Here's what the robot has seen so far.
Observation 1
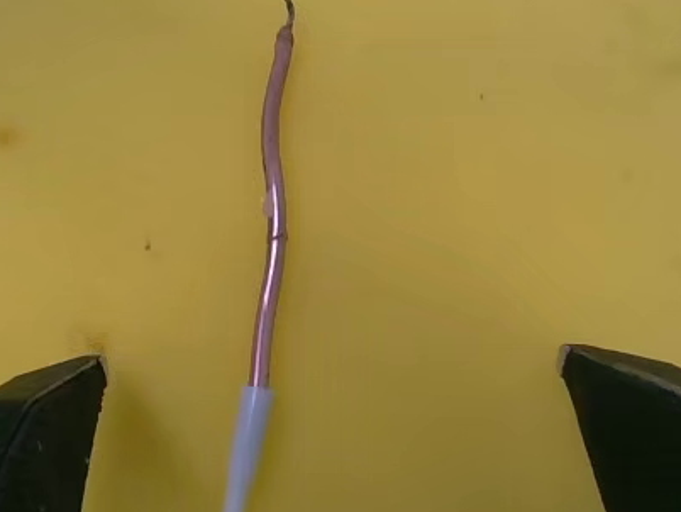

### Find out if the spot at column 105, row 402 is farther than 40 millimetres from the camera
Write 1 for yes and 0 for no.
1

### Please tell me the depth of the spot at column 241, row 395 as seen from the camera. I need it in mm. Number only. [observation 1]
103

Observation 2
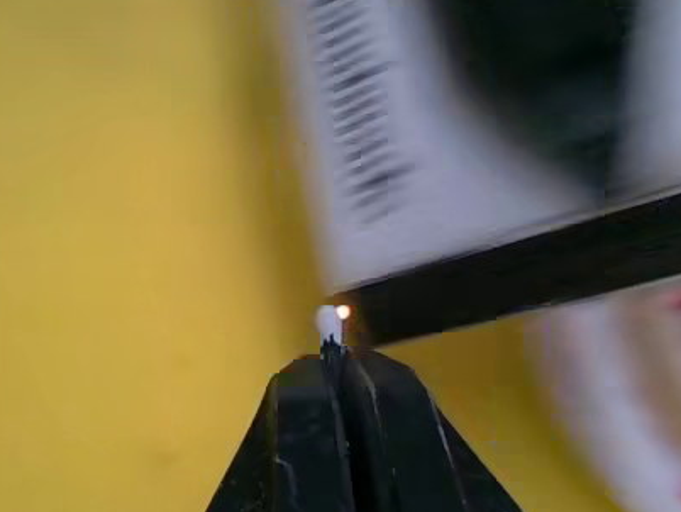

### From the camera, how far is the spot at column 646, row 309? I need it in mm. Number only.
185

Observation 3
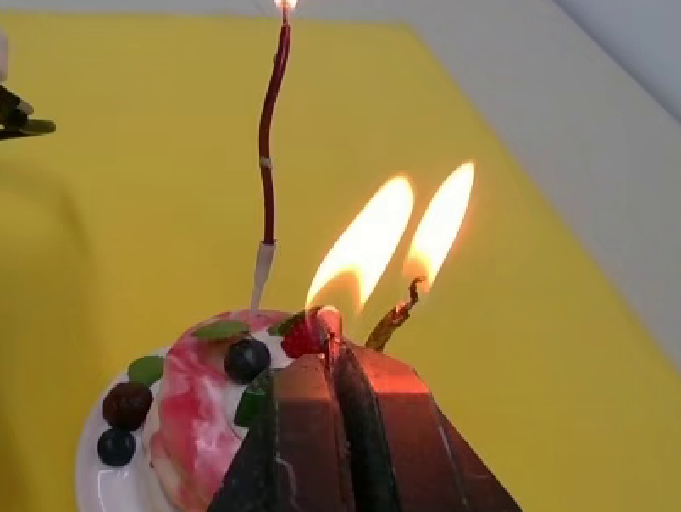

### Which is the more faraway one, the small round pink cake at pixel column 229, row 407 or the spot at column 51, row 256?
spot at column 51, row 256

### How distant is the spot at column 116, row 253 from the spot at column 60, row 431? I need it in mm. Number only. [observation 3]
98

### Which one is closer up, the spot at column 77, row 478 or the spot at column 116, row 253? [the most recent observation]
spot at column 77, row 478

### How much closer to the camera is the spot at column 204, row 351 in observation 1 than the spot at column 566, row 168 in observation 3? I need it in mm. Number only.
419

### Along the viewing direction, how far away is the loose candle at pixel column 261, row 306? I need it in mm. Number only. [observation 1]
108

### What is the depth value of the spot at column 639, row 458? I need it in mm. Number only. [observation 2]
175

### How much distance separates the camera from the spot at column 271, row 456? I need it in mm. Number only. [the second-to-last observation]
68

